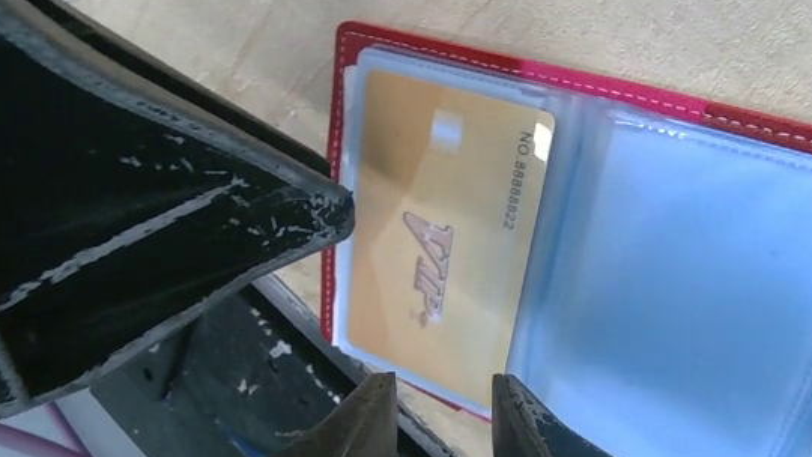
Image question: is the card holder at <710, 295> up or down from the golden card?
down
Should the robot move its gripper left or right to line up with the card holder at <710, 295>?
right
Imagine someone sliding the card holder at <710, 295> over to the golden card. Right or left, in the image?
left
